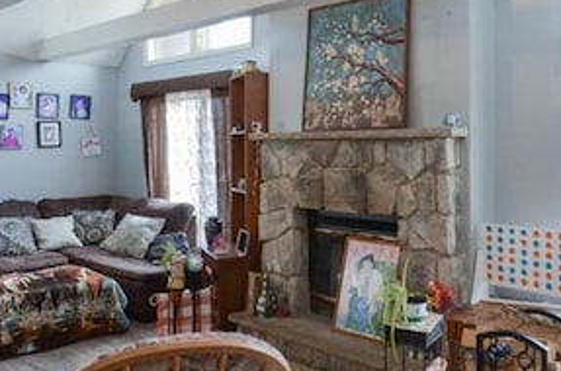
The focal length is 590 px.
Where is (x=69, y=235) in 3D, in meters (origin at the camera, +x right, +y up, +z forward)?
(-2.10, -0.47, 6.43)

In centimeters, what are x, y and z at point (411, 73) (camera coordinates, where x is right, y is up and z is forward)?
(88, 75, 376)

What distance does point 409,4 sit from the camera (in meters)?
3.73

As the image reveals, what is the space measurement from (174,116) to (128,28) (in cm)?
139

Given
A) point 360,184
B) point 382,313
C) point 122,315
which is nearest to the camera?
point 382,313

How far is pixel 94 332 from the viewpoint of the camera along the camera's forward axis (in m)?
4.88

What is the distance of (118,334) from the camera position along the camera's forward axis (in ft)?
16.4

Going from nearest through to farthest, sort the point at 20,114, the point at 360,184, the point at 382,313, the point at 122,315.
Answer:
the point at 382,313
the point at 360,184
the point at 122,315
the point at 20,114

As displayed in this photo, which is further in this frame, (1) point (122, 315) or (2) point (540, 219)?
(1) point (122, 315)

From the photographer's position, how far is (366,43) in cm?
400

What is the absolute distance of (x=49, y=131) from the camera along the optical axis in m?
7.04

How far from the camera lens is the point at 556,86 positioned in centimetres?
330

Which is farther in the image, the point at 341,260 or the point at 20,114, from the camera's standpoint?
the point at 20,114

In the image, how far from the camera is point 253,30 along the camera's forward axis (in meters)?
5.51

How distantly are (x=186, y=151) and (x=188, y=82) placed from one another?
0.79 metres

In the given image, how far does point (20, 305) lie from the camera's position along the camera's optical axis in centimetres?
451

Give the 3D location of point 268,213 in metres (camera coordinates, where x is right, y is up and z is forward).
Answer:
(-0.07, -0.21, 4.68)

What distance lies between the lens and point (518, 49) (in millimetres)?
3456

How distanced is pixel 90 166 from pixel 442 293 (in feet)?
17.0

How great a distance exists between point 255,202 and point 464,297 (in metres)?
1.97

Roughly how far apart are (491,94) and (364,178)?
103 centimetres

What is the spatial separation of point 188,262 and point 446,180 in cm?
207

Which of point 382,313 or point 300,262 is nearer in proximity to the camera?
point 382,313
